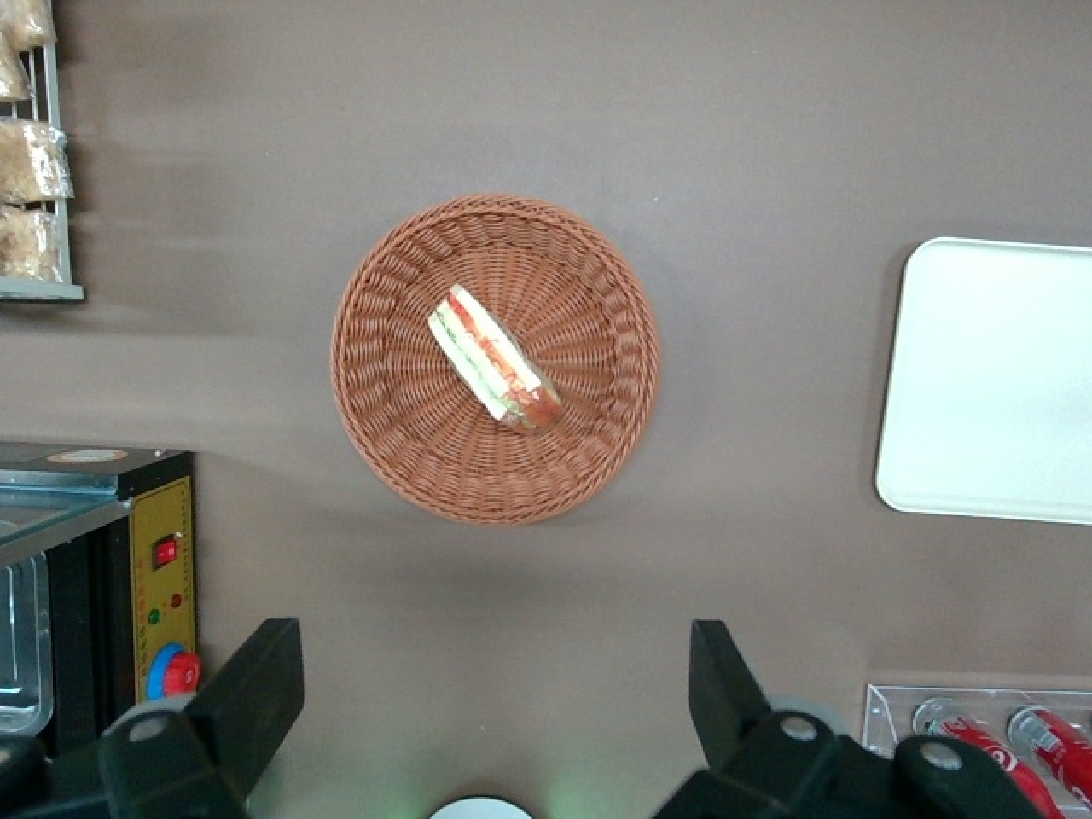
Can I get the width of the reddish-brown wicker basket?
Around 291mm, I'd say.
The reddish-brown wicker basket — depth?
That's 621mm.
